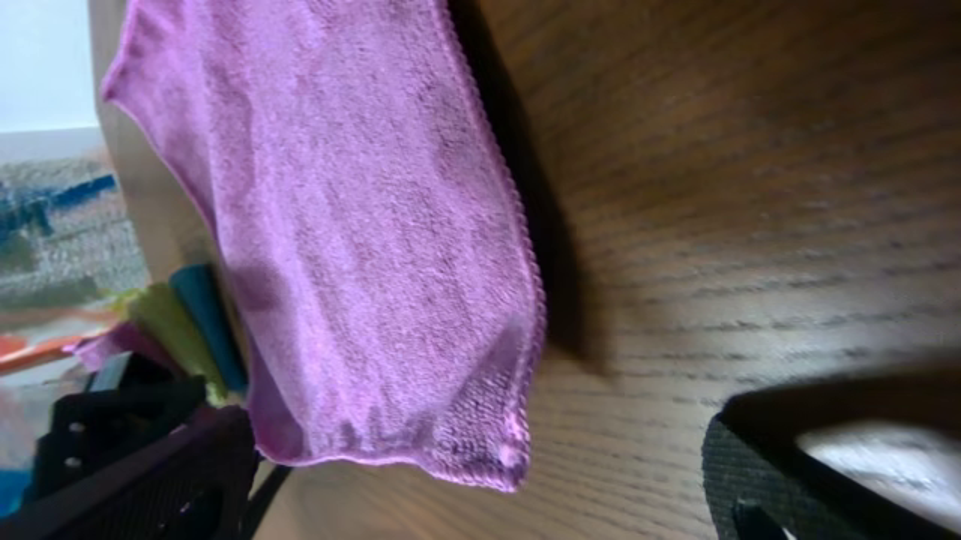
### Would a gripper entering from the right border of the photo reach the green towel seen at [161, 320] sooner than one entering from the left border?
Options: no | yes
no

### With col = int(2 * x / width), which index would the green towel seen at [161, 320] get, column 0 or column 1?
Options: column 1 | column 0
column 0

